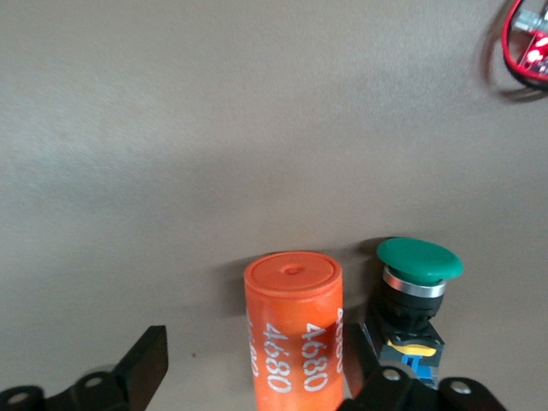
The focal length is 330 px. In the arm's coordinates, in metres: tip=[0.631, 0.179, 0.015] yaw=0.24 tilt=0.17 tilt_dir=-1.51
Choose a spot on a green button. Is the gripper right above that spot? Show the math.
Green button: pixel (417, 295)
Spot straight below the gripper: (255, 334)
Gap right in the picture ≈ 0.076 m
Gap up in the picture ≈ 0.024 m
Picture right, in the arm's axes = (cos(yaw), sin(yaw)) = (cos(0.24), sin(0.24)) = (0.971, 0.238)
Picture up, in the arm's axes = (-sin(yaw), cos(yaw)) = (-0.238, 0.971)
Move = gap right * picture right + gap up * picture up = 0.076 * (0.971, 0.238) + 0.024 * (-0.238, 0.971) = (0.068, 0.041) m
New position = tip + move = (0.631, 0.179) + (0.068, 0.041) = (0.699, 0.220) m
Distance to move = sqrt(0.068^2 + 0.041^2) = 0.079 m
Lined up (within 0.02 m)? 0.079 >= 0.02, so no
